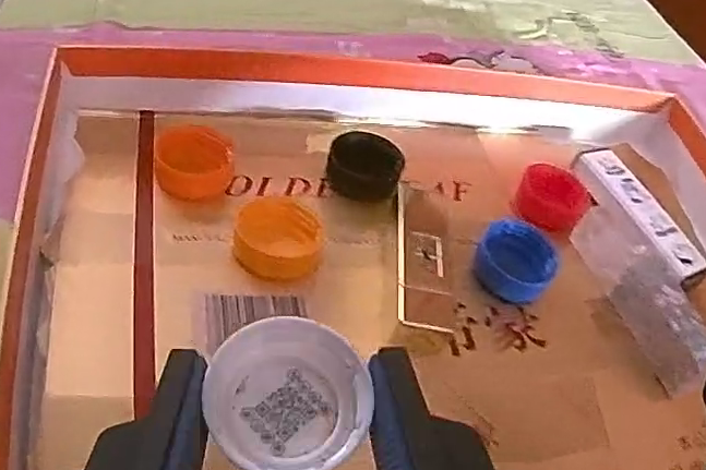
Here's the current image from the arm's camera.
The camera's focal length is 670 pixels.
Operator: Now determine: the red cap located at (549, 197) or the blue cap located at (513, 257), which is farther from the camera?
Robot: The red cap
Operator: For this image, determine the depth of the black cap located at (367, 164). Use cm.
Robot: 25.6 cm
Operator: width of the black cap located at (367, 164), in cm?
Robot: 2.9 cm
